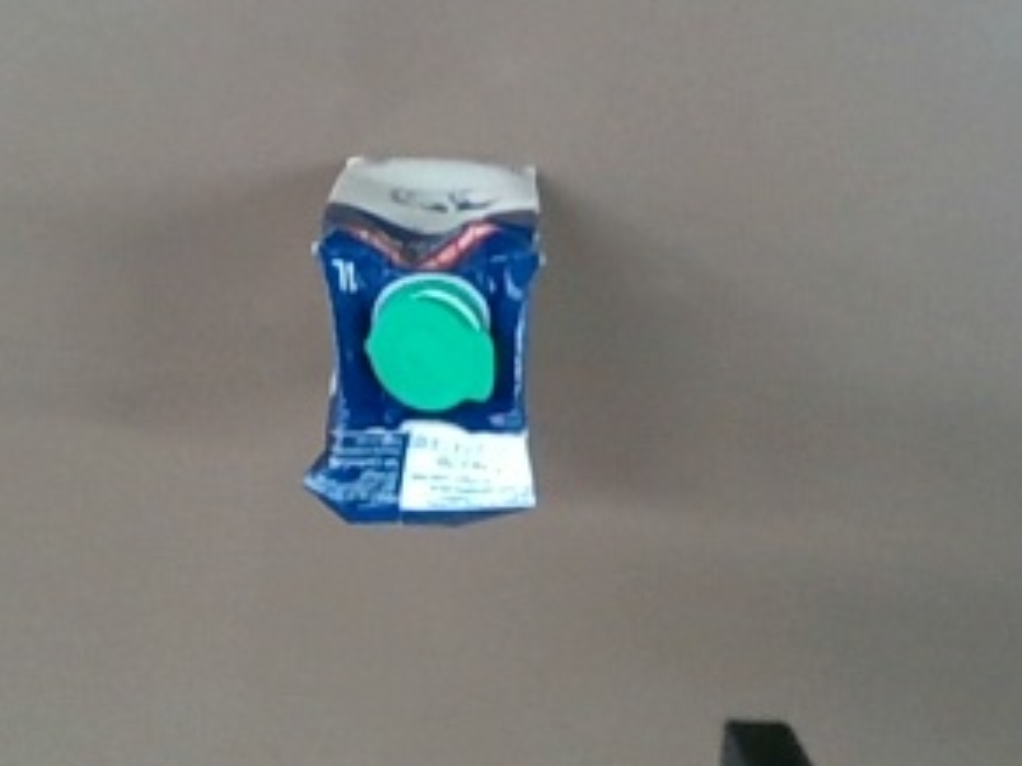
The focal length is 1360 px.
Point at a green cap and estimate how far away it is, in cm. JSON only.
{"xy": [428, 344], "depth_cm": 34.7}
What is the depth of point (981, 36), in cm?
51.5
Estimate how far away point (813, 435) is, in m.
0.548
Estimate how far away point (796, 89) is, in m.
0.523
